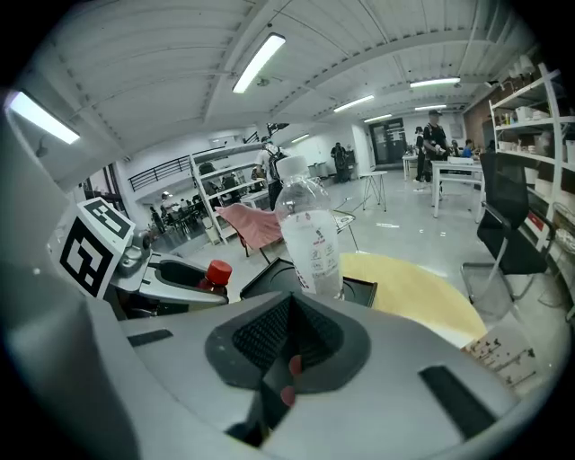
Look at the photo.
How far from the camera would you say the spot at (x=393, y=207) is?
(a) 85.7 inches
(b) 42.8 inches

(a)

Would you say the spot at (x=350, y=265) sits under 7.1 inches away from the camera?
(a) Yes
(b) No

(b)

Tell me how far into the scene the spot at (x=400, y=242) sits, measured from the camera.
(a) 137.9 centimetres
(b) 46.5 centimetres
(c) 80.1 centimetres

(a)

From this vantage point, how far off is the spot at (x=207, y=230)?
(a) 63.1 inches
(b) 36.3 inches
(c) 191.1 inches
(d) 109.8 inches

(d)

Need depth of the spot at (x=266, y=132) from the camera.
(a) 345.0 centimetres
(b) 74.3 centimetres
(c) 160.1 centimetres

(a)

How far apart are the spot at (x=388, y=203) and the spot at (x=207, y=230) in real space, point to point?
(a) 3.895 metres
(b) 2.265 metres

(a)

